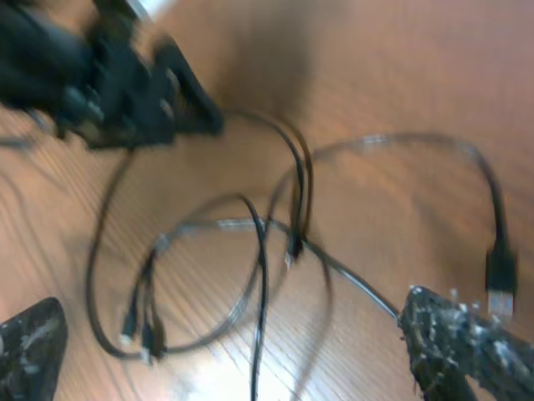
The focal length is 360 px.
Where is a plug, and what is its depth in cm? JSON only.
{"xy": [502, 282], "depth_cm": 22.6}
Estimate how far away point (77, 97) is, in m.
0.221
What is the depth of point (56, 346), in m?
0.095
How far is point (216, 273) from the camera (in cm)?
31.9
